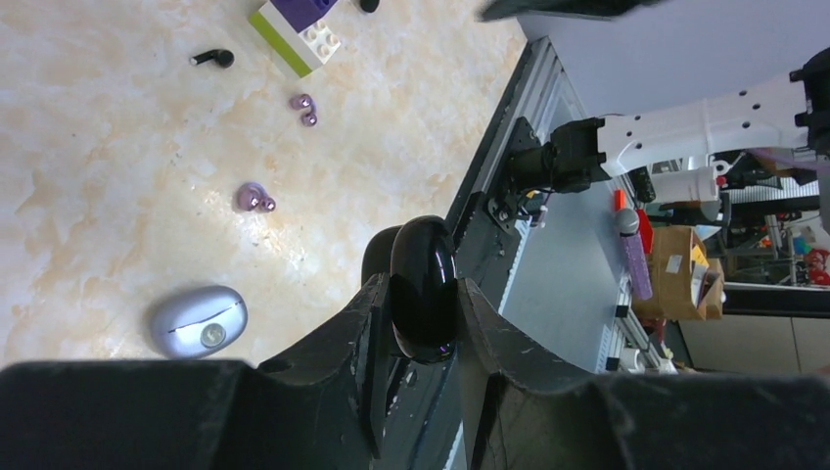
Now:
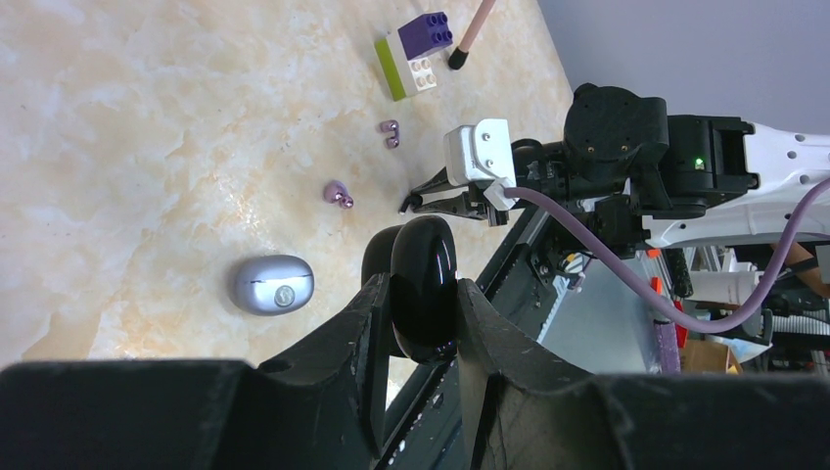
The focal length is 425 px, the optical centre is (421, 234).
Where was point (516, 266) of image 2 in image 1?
[474, 219]
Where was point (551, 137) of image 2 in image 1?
[494, 66]
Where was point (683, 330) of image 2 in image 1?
[648, 232]
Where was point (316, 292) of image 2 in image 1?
[252, 313]
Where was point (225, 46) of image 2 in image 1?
[56, 48]
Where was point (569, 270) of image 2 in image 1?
[529, 208]
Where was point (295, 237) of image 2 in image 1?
[213, 260]
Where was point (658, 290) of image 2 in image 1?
[621, 202]
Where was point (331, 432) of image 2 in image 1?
on the gripper
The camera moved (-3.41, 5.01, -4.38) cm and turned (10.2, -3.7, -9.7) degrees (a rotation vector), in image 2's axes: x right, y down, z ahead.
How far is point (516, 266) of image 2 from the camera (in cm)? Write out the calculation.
Same point in image 1: (474, 219)
Lens distortion: small
Without the rotation = (474, 219) rotated by (-10.2, 3.7, 9.7) degrees = (498, 307)
Disparity in y = 307 - 266 = 41 px
Pixels from centre = 307 - 234 = 73 px
Depth = (focal length * move down - pixels from centre * move ahead) / disparity = (425 * 5.01 - 73 * (-4.38)) / 41 = (2129.25 - (-319.74)) / 41 = 2448.99 / 41 = 59.7 cm
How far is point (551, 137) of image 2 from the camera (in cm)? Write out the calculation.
Same point in image 1: (494, 66)
Lens distortion: small
Without the rotation = (494, 66) rotated by (-10.2, 3.7, 9.7) degrees = (538, 163)
Disparity in y = 163 - 137 = 26 px
Pixels from centre = 163 - 234 = -71 px
Depth = (focal length * move down - pixels from centre * move ahead) / disparity = (425 * 5.01 - (-71) * (-4.38)) / 26 = (2129.25 - 310.98) / 26 = 1818.27 / 26 = 69.9 cm
